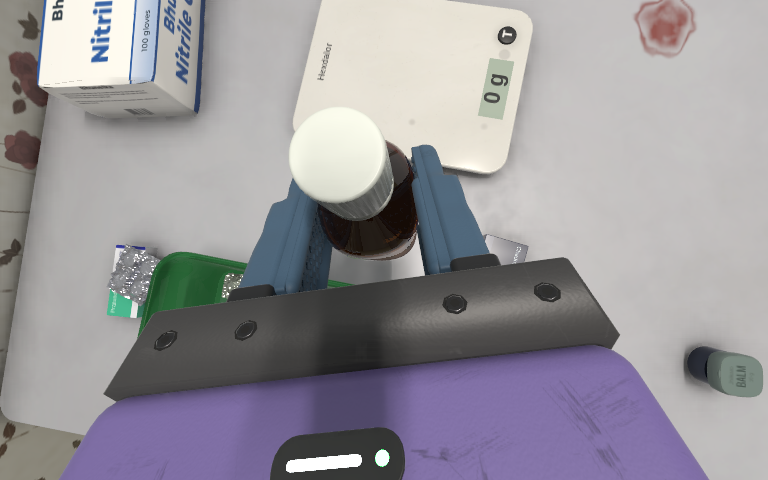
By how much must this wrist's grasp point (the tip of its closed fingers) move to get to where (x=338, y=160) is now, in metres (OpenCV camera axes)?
(-0.004, 0.009, -0.074)

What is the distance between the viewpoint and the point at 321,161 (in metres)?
0.077

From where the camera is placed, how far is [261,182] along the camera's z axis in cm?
34.1

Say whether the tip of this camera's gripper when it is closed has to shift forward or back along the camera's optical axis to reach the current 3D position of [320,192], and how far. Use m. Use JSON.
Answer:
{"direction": "back", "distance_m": 0.074}

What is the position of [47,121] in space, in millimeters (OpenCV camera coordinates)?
(-396, -139, 370)

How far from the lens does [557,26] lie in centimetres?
32.6

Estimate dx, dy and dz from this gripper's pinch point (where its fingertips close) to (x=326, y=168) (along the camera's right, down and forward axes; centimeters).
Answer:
(-0.7, 1.1, -7.4)

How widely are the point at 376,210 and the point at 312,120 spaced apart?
0.033 m

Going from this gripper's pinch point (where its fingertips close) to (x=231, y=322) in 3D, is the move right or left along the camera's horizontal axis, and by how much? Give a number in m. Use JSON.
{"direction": "left", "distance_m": 0.026}

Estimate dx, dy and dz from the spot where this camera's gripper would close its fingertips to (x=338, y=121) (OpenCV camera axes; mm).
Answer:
(-4, -1, -73)

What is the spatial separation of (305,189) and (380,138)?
22 mm

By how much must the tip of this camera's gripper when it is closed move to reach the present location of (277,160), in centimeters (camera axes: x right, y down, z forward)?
(-10.9, -5.8, 19.0)

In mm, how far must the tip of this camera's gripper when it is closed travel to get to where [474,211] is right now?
195

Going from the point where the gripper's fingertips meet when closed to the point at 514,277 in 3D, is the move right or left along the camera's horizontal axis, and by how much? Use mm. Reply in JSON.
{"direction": "right", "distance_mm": 34}

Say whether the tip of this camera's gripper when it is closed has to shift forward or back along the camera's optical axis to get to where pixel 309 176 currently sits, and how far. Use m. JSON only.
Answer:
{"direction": "back", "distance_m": 0.074}

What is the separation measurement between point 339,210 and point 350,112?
2.5 cm

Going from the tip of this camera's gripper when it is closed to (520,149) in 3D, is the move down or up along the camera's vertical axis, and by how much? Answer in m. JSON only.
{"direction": "up", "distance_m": 0.064}

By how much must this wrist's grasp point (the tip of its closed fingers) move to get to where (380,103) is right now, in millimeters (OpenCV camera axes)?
(3, -110, 167)

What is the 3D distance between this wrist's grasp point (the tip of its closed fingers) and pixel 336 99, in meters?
0.211

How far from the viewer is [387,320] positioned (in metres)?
0.062
